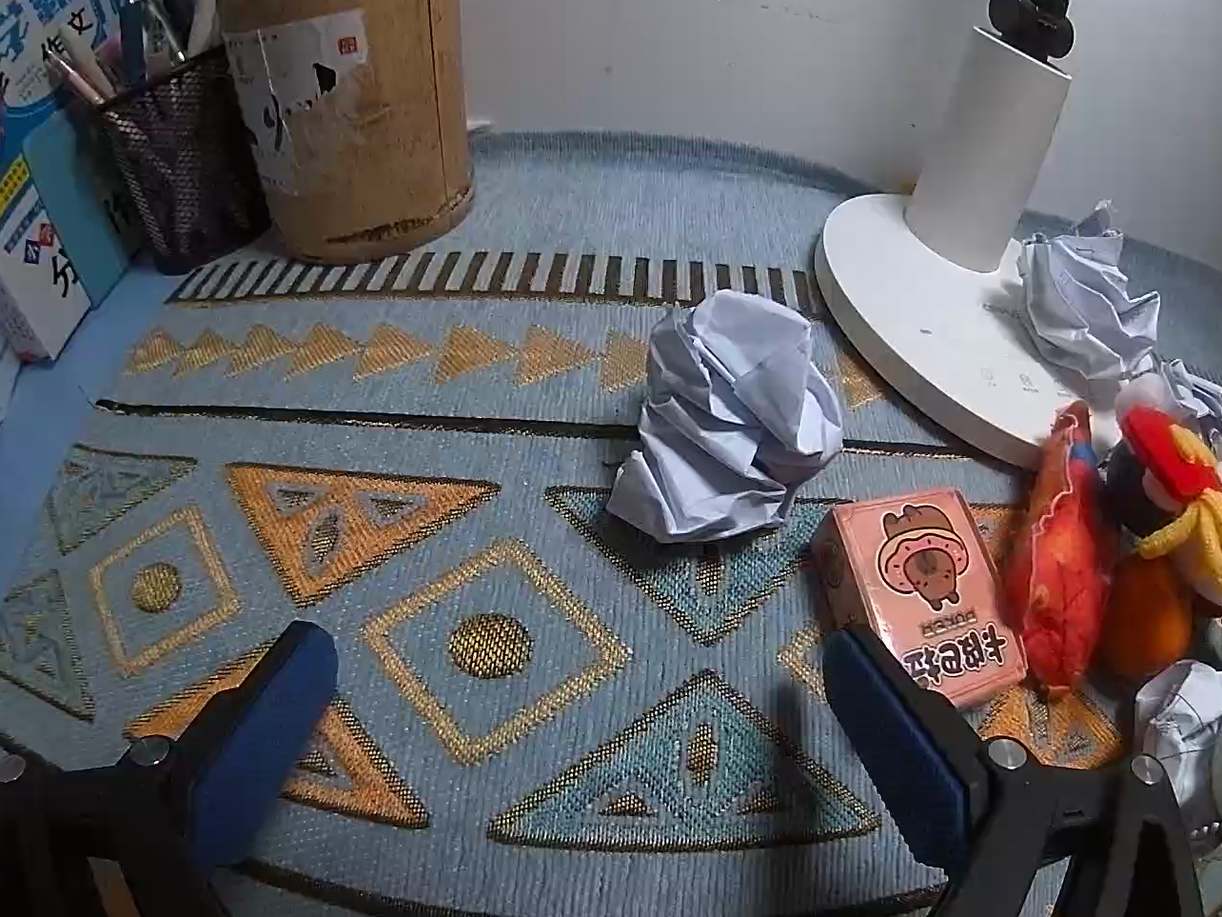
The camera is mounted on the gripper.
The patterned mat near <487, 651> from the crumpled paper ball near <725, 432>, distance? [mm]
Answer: Roughly 73 millimeters in a straight line.
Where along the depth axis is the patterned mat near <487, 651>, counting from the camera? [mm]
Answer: 128 millimeters or so.
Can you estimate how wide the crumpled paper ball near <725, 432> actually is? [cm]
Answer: 4.9 centimeters
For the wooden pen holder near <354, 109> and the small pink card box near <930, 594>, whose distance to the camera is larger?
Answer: The wooden pen holder is the farther one.
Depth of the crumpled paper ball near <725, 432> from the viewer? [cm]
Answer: The camera is 12.5 centimeters from the crumpled paper ball near <725, 432>.
